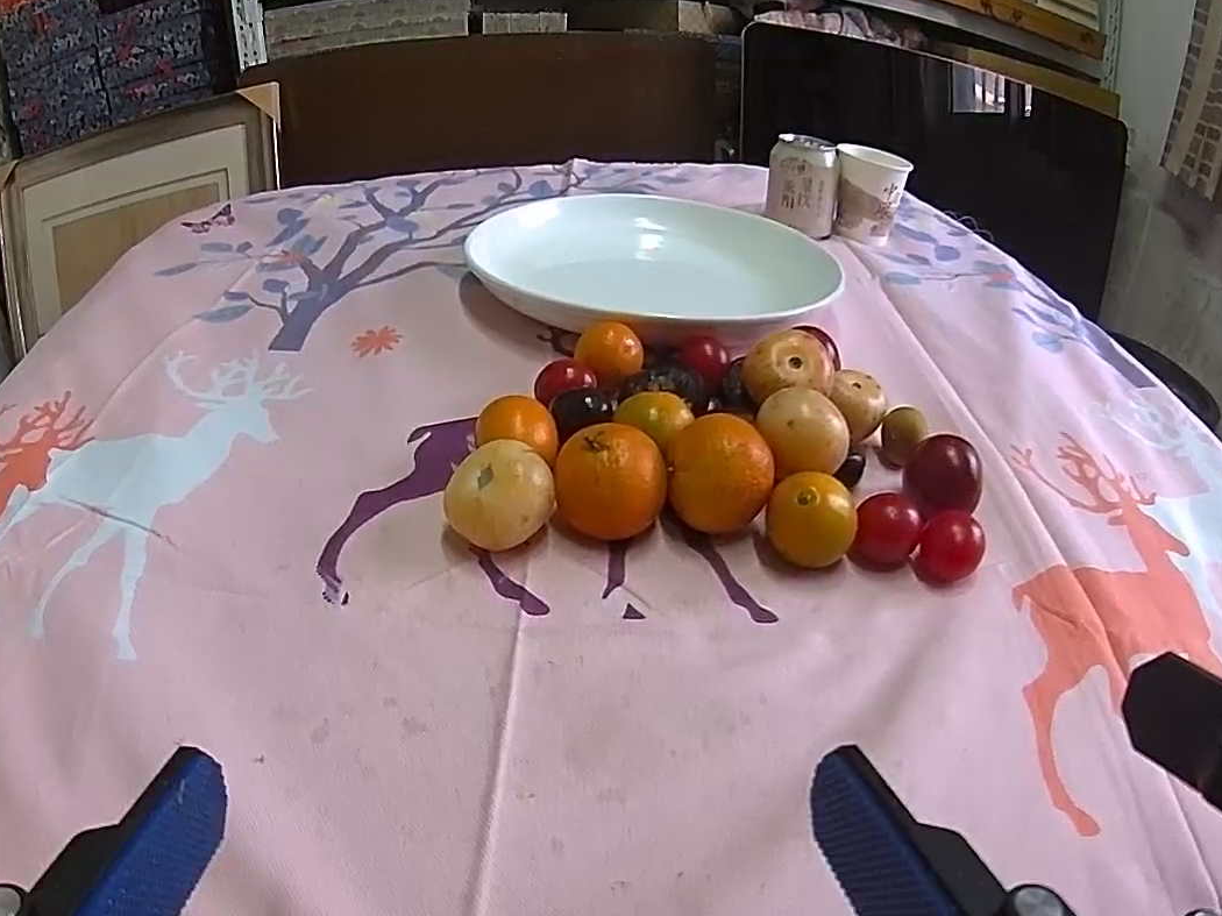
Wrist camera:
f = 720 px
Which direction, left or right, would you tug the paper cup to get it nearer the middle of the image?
Left.

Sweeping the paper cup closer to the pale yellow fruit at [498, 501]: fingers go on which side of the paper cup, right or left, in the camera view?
Right.

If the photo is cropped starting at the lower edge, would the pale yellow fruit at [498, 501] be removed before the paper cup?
Yes.

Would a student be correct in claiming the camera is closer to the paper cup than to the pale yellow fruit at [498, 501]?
No.

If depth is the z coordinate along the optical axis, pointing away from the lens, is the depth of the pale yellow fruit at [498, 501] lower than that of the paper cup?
Yes.

